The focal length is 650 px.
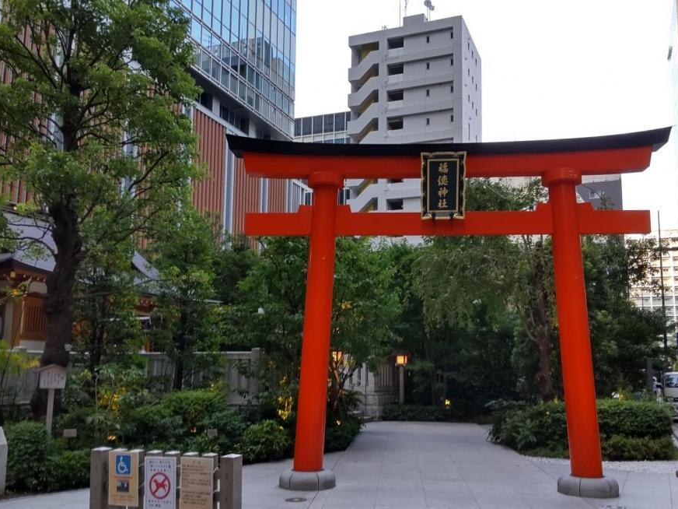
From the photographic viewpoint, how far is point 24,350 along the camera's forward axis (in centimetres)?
1466

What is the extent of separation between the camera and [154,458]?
7819mm

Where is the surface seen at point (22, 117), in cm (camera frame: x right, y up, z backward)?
(-673, 292, -1375)

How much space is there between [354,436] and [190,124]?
9718mm

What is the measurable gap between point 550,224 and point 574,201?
1.91 feet

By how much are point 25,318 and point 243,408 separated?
407 inches

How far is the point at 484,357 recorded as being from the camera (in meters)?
27.1

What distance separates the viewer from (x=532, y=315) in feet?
62.2

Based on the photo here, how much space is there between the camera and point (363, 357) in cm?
1807

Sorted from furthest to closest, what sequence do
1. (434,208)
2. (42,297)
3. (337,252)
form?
(337,252), (42,297), (434,208)

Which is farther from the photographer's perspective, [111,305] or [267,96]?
[267,96]

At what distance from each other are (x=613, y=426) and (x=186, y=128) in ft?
39.4

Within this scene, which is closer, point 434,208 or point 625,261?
point 434,208

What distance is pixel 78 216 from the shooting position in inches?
570

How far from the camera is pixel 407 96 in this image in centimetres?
6501

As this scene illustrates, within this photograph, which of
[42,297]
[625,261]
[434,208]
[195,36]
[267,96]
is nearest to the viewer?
[434,208]

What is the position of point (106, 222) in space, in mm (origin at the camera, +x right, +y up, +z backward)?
(-5149, 698, -14350)

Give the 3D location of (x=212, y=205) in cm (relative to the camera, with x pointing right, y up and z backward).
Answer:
(-998, 384, -5119)

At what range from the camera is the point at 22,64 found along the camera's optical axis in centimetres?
1403

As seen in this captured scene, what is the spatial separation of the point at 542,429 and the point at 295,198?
5413 cm

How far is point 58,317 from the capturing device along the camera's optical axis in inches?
546

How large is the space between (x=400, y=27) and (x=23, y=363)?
2325 inches
